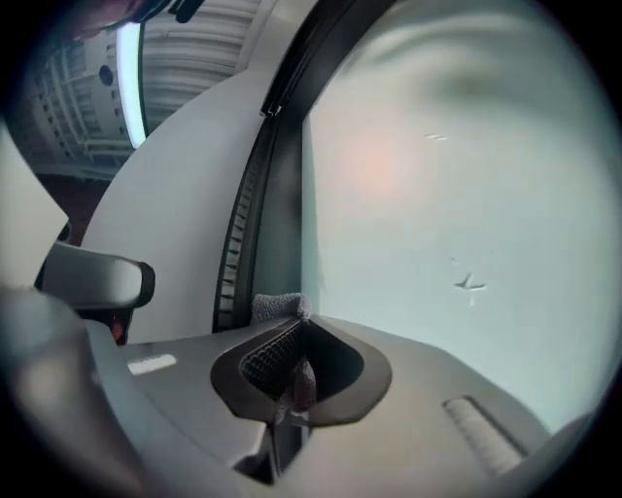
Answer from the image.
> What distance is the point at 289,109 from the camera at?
about 27.4 cm
